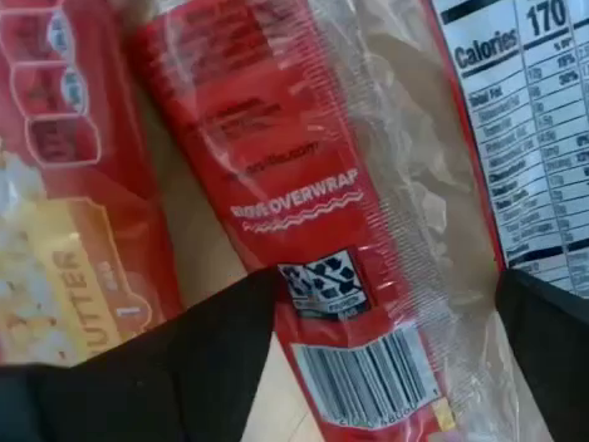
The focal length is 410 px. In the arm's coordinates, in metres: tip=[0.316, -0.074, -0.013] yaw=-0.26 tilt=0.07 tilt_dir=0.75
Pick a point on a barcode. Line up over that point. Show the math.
Barcode: at (368, 377)
Going straight down, the gripper lands at: (389, 286)
Gap right in the picture ≈ -0.006 m
Gap up in the picture ≈ -0.021 m
Picture right, in the arm's axes = (cos(yaw), sin(yaw)) = (cos(-0.26), sin(-0.26)) = (0.966, -0.257)
Picture up, in the arm's axes = (-sin(yaw), cos(yaw)) = (0.257, 0.966)
Move = gap right * picture right + gap up * picture up = -0.006 * (0.966, -0.257) + (-0.021) * (0.257, 0.966) = (-0.011, -0.019) m
Goal = tip + move = (0.316, -0.074) + (-0.011, -0.019) = (0.305, -0.093) m
Distance to move = sqrt((-0.011)^2 + (-0.019)^2) = 0.022 m
Lined up before the move (within 0.02 m)? 0.022 >= 0.02, so no
